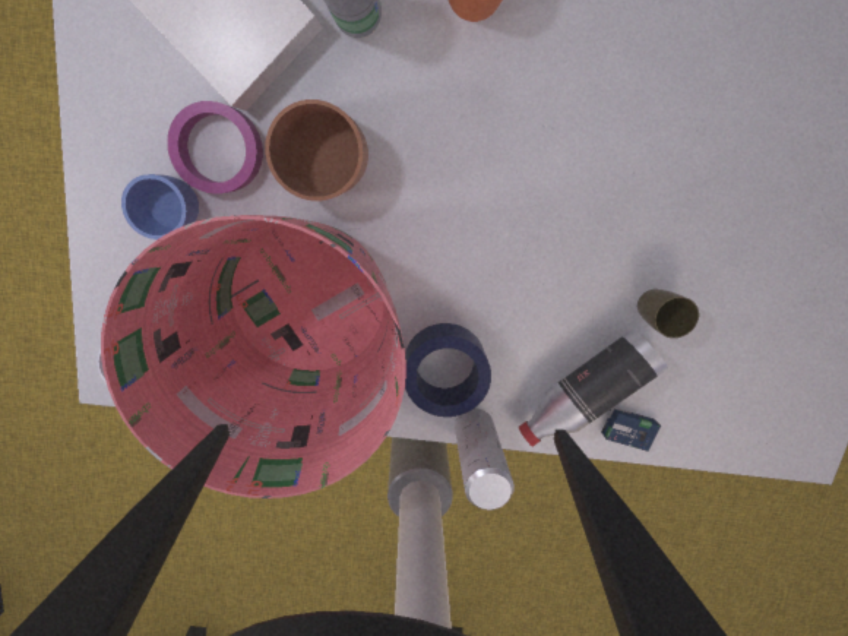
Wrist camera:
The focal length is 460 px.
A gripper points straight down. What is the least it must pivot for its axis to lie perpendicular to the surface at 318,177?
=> 0°.
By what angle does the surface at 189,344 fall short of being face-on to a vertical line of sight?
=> 82°.
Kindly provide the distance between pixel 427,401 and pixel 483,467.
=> 4.1 inches.
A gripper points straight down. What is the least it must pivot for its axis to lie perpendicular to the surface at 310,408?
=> 82°.
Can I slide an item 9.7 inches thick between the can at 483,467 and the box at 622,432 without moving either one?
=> No.
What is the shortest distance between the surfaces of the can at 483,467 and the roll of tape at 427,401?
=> 0.8 inches.
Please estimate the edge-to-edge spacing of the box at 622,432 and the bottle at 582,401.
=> 1.2 inches.
